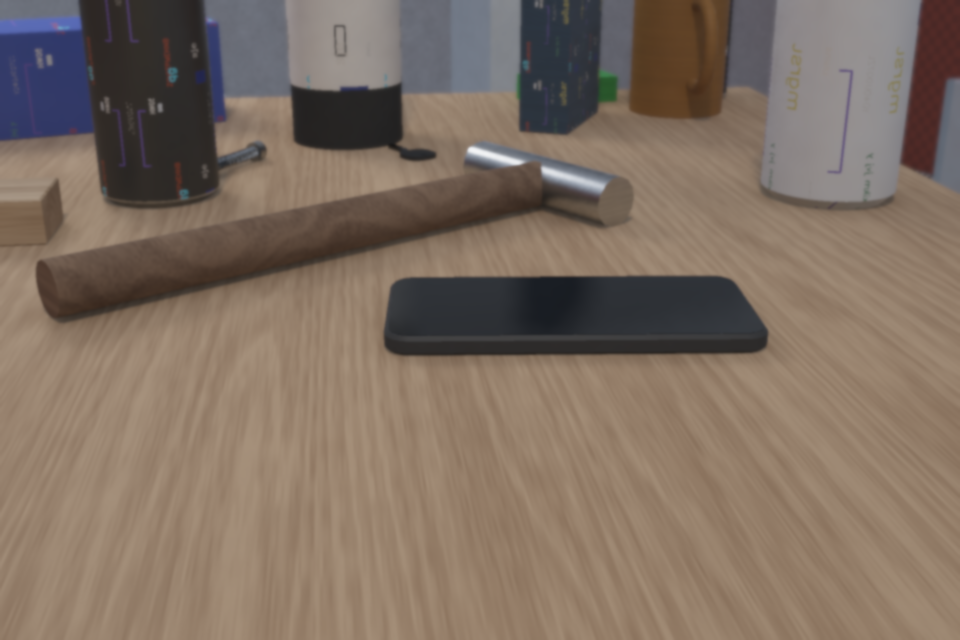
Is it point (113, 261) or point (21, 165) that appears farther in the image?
point (21, 165)

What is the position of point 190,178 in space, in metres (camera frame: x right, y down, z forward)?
(-0.160, -0.078, 0.642)

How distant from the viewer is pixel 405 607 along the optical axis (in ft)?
0.966

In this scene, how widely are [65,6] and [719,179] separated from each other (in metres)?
2.902

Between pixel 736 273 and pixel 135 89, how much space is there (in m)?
0.326

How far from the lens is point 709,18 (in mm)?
821

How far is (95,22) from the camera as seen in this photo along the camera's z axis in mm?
607

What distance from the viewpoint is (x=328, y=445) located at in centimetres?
37.8

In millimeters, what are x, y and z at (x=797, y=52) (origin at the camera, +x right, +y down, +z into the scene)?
(170, -143, 621)

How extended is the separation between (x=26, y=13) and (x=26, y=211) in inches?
112.96

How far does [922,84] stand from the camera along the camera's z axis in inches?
169.30

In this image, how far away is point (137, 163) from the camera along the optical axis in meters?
0.629

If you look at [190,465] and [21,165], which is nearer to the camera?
[190,465]

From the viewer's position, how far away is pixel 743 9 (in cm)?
440.5

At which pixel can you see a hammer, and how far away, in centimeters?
(330, 228), 54.7 centimeters

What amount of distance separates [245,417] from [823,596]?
0.198m

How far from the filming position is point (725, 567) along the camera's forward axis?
312 millimetres

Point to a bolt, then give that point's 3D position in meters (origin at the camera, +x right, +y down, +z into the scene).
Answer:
[244, 155], at (-0.148, -0.103, 0.731)

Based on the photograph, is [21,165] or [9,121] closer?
[21,165]
